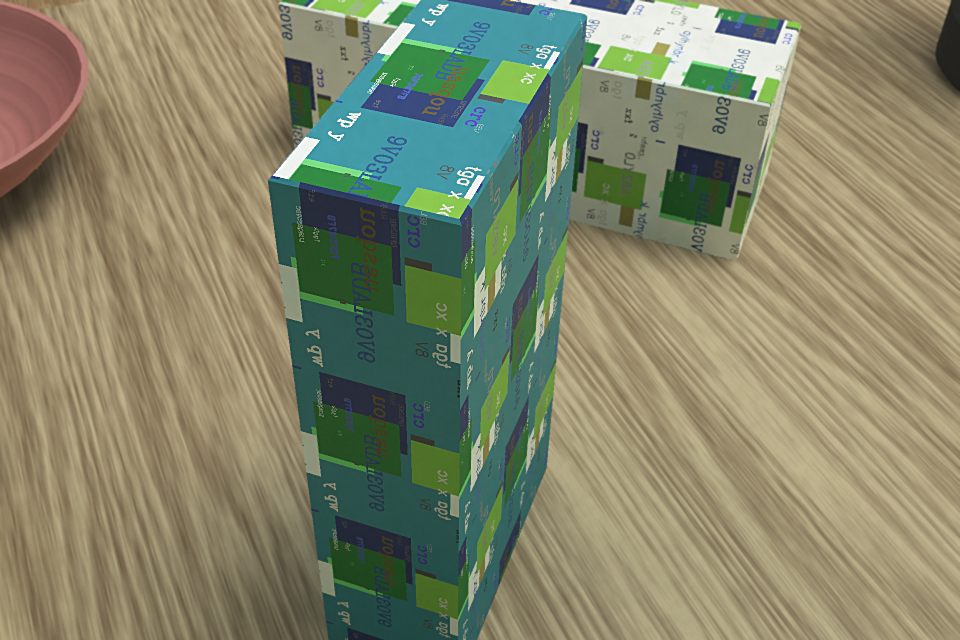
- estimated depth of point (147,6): 612 millimeters
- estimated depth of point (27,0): 2398 millimeters
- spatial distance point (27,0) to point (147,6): 2013 millimeters
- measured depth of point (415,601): 296 millimeters
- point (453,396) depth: 238 millimeters
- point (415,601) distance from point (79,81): 295 millimeters
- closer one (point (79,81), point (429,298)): point (429,298)
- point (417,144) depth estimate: 225 millimeters
